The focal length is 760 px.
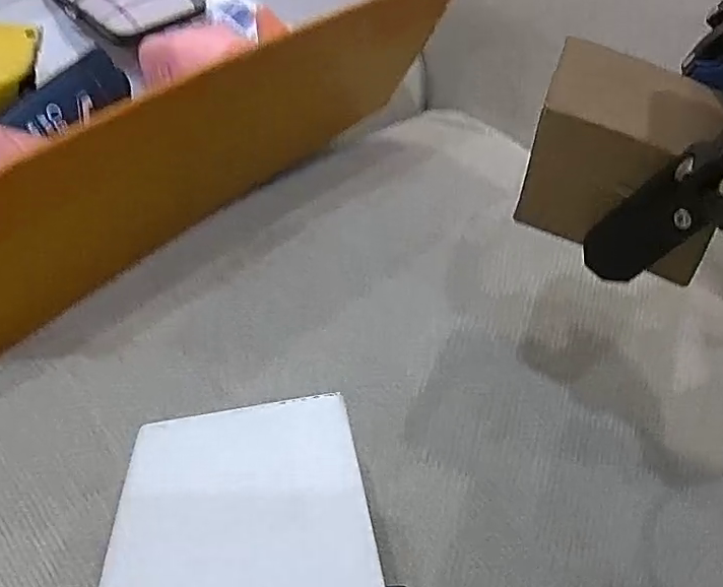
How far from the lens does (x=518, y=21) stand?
0.48 metres

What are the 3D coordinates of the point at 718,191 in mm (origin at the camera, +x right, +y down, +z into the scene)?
(91, -28, 176)

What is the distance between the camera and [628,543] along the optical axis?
0.21 metres

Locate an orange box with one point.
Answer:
[160, 174]

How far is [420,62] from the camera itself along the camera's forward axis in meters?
0.53

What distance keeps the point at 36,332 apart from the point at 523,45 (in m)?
0.37

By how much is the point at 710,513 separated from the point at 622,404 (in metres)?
0.05

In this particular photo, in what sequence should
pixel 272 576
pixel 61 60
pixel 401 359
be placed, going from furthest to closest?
1. pixel 61 60
2. pixel 401 359
3. pixel 272 576

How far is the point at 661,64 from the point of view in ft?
1.37

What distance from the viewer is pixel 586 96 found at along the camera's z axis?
0.21m

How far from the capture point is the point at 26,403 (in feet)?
0.70

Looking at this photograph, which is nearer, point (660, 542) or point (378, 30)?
point (660, 542)

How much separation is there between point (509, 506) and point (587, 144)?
0.10m

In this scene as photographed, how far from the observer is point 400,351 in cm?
25.1

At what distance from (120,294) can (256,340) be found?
0.06 metres

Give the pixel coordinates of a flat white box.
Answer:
(242, 559)

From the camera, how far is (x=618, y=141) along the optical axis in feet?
0.65

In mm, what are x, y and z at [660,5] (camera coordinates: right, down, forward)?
(184, -179, 411)
